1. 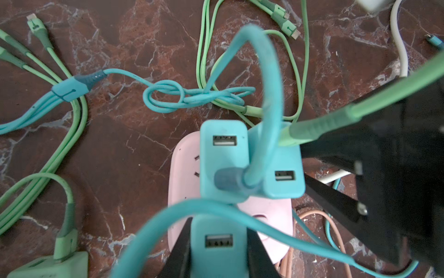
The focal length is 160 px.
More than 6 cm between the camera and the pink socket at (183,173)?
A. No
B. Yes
B
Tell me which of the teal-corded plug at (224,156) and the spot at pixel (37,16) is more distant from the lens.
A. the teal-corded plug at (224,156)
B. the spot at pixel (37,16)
B
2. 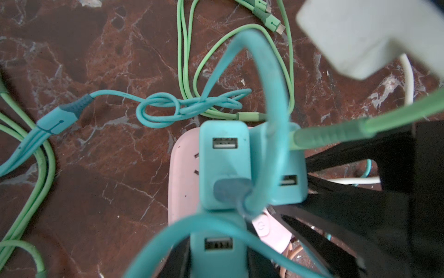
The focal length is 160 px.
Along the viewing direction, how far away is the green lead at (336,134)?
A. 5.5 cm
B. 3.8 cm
A
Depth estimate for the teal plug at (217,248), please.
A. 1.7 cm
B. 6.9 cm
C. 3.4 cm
B
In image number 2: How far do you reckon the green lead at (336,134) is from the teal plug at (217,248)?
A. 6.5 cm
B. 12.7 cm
A
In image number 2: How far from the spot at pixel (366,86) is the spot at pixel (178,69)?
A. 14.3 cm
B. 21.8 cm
B
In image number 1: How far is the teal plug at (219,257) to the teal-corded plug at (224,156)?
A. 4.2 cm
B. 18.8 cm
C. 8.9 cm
A
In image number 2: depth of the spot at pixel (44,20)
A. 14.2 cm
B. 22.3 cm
A
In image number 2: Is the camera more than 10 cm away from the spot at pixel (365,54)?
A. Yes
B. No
B
